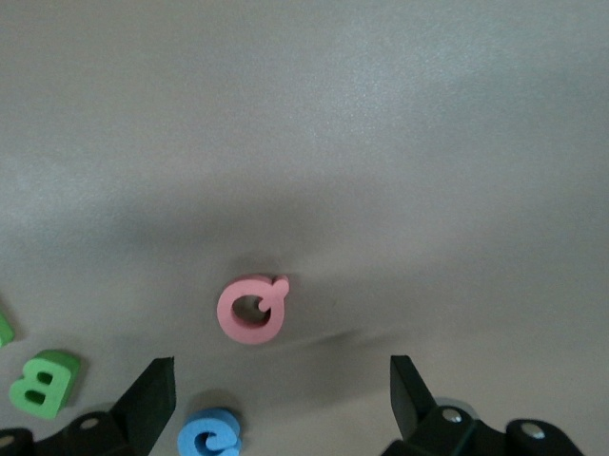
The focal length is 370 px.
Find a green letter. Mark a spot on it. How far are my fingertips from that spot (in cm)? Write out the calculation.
Where the fingertips would meet: pixel (282, 363), depth ≈ 16.4 cm
Green letter: pixel (41, 393), depth ≈ 18.5 cm
Forward = object depth - fingertip depth = 18.5 - 16.4 = 2.1 cm
Right of the fingertips ≈ -12.3 cm
Down from the fingertips ≈ 2.4 cm
Straight-line distance = √(forward² + right² + down²) = √(2.1² + (-12.3)² + 2.4²) = 12.7 cm
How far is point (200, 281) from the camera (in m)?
0.18
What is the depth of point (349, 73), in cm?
16.3
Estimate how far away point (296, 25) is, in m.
0.16
